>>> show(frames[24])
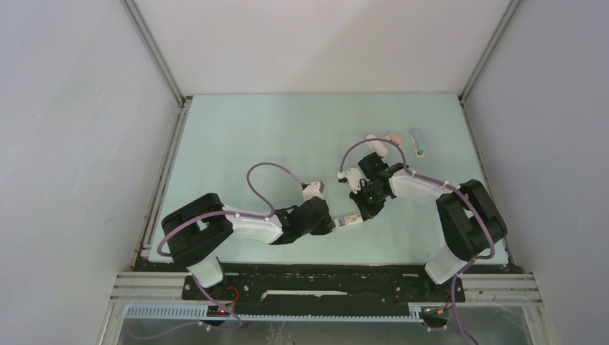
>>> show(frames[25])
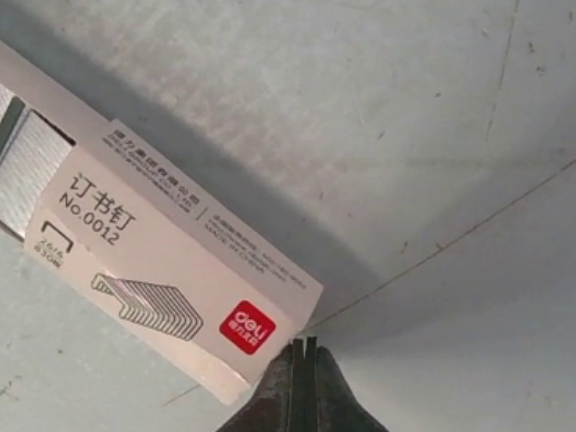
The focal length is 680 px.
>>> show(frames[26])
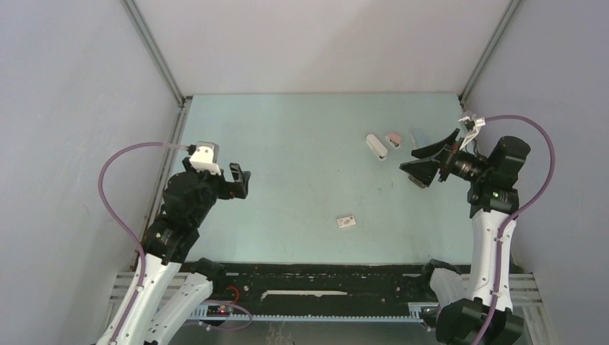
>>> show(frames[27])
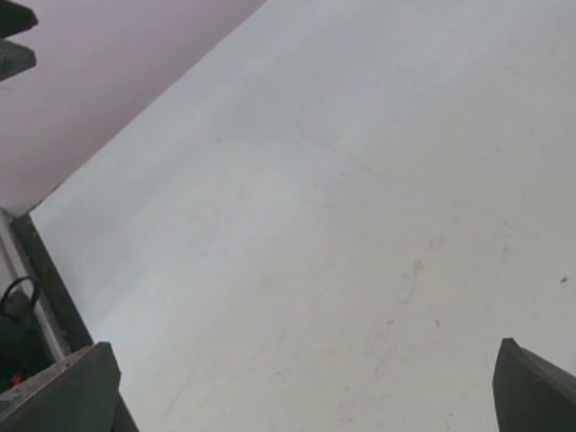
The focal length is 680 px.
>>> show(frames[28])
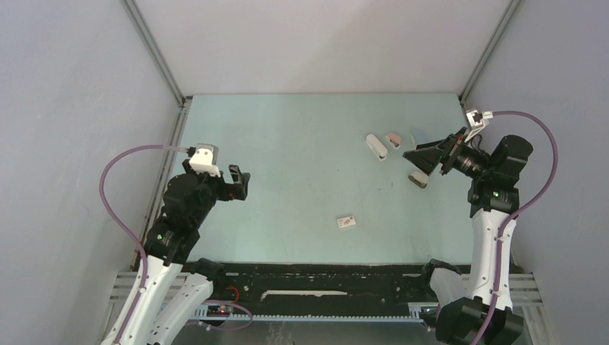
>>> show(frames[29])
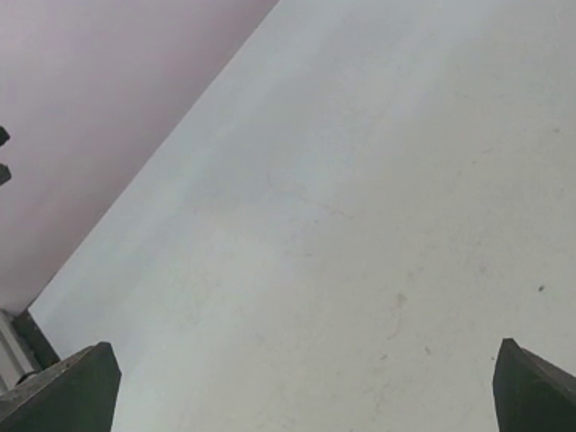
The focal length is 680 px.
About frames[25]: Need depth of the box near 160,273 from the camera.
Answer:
about 12.6 cm
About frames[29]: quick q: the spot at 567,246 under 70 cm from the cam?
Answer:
yes
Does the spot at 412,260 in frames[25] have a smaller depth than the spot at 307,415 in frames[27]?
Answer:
yes
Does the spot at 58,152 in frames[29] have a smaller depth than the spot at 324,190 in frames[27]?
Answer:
no
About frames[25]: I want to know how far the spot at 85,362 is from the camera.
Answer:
about 17.2 cm
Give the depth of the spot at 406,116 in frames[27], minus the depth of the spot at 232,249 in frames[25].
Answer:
52.4 cm
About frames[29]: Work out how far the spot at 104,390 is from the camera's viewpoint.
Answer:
about 13.6 cm
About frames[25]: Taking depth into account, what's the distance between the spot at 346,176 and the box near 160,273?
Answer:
about 4.0 cm
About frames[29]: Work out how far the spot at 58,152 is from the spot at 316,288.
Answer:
about 49.7 cm
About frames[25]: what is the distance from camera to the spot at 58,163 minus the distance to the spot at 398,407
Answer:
about -2.8 cm
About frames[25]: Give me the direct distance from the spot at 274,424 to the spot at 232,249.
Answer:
about 4.3 cm
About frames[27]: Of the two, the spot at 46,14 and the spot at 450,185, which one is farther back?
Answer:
the spot at 46,14
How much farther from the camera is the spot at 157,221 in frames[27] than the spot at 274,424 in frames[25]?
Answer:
65.2 cm
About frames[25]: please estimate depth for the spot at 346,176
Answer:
about 13.3 cm
